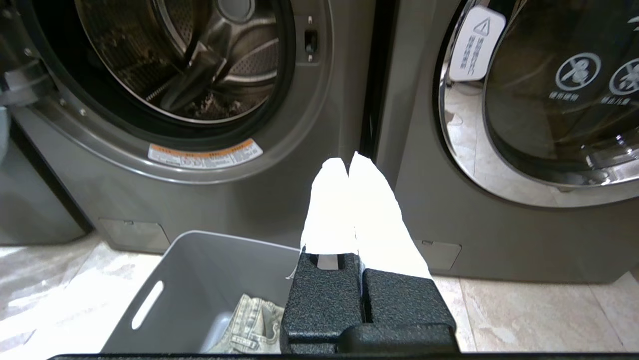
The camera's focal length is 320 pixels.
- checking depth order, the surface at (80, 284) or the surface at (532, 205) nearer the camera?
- Between the surface at (80, 284) and the surface at (532, 205), the one more in the foreground is the surface at (532, 205).
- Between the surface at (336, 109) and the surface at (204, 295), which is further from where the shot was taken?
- From the camera's viewpoint, the farther of the surface at (204, 295) and the surface at (336, 109) is the surface at (204, 295).
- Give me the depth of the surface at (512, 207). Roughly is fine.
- The surface at (512, 207) appears at a camera distance of 65 cm.
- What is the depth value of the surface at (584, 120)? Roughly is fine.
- The surface at (584, 120) lies at roughly 52 cm from the camera.
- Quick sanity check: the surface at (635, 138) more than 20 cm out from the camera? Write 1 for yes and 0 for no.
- 1
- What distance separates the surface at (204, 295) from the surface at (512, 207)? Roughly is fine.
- Going straight from the surface at (204, 295) to the surface at (512, 207) covers 67 cm.
